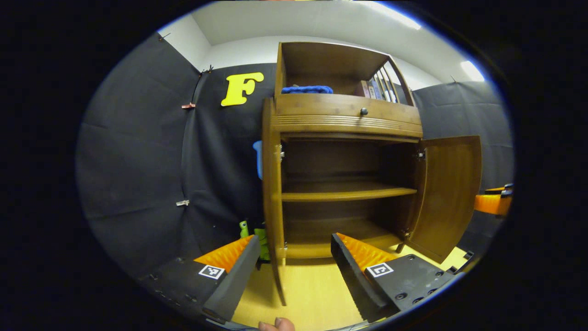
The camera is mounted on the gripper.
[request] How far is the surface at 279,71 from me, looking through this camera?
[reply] About 7.9 in.
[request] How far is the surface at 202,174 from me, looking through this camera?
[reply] About 16.3 in.
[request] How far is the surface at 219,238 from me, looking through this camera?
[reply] About 17.1 in.
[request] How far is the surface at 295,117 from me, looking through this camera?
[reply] About 7.5 in.
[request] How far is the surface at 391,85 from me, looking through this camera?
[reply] About 8.4 in.
